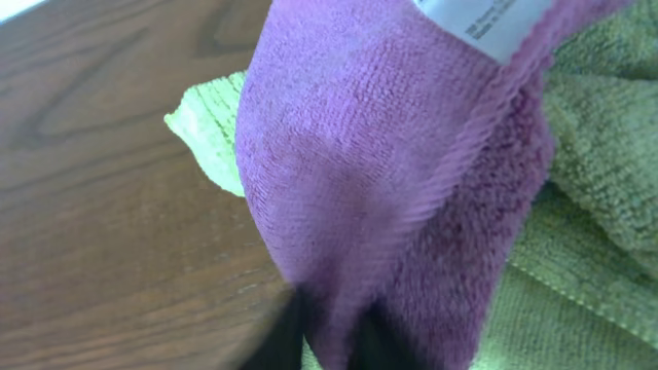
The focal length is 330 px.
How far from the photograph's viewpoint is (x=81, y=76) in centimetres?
21.3

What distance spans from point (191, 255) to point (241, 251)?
1.05 inches

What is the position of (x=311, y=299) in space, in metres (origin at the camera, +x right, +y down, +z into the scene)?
(-0.004, 0.030, 0.086)

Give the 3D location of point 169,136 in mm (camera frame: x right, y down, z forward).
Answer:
(-86, -26, 183)

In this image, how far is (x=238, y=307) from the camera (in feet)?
0.49

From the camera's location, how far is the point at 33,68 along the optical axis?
0.23 m

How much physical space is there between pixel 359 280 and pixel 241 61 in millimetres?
147

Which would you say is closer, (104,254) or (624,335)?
(624,335)

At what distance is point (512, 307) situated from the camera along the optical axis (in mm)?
108

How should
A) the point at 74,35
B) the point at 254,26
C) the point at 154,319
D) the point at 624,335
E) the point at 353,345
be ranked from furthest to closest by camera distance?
the point at 74,35, the point at 254,26, the point at 154,319, the point at 624,335, the point at 353,345

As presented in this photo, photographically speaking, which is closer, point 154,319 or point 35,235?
point 154,319

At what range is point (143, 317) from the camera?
0.531 ft

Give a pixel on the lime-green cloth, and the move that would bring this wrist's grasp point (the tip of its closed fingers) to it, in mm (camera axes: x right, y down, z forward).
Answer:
(576, 257), offset (75, -13, 4)

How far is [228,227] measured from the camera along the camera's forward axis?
16.1 cm

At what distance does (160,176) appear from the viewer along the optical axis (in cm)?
17.8

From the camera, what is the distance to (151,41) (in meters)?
0.20

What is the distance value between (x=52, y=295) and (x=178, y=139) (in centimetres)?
10.9

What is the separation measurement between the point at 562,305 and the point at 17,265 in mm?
266
